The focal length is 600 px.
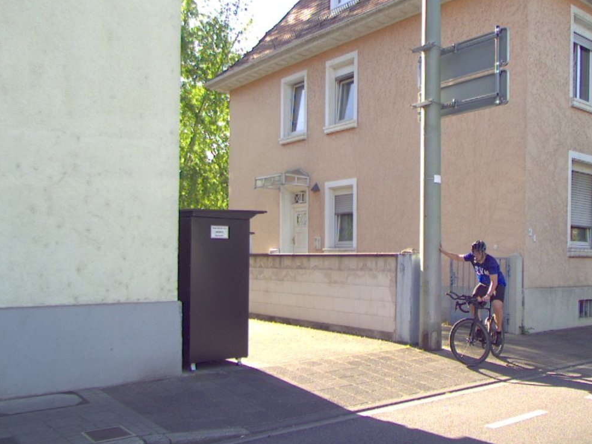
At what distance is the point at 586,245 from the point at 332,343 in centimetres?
709

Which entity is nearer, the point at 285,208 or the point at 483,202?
the point at 483,202

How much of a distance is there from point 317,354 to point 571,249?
7.38m

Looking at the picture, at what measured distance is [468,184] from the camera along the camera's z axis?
13.1 meters

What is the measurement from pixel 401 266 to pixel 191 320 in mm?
3997

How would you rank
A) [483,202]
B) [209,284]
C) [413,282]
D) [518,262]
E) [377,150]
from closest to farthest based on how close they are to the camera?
[209,284] < [413,282] < [518,262] < [483,202] < [377,150]

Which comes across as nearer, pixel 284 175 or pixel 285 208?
pixel 284 175

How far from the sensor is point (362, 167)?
15862 millimetres

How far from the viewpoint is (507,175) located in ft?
40.4

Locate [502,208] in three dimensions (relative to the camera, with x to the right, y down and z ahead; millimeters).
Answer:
(4354, -286, 12409)

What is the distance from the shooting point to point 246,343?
9.53 metres

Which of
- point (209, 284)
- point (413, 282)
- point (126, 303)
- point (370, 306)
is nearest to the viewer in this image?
point (126, 303)

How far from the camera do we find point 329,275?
11.5 metres

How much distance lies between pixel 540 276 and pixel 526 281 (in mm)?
550

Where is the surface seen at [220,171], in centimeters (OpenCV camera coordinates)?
(-384, -246, 3098)

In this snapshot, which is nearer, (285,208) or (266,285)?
(266,285)

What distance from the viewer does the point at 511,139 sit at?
1231 cm

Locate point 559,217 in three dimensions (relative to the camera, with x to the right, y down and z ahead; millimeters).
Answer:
(5703, -100, 12666)

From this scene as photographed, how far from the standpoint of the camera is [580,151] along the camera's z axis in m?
13.2

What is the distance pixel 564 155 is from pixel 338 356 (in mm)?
7582

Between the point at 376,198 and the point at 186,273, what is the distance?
859 cm

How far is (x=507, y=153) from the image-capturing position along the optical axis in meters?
12.3

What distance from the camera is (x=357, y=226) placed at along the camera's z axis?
15924 millimetres
